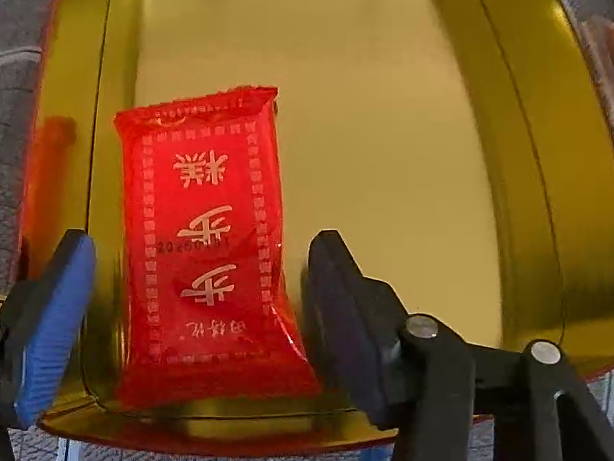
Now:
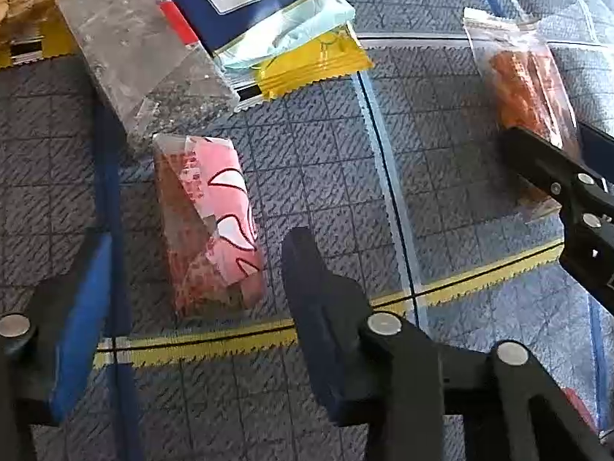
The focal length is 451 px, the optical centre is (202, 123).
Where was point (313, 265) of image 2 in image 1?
on the gripper
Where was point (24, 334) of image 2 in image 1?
on the gripper
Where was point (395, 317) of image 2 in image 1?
on the gripper
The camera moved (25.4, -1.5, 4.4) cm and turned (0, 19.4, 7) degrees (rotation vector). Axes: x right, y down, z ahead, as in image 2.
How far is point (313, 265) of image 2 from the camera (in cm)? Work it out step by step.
Match in image 1: it moves with the camera, so can't triangulate
Depth ≈ 9.6 cm
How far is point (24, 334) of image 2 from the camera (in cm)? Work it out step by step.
Match in image 1: it moves with the camera, so can't triangulate
Depth ≈ 7.2 cm
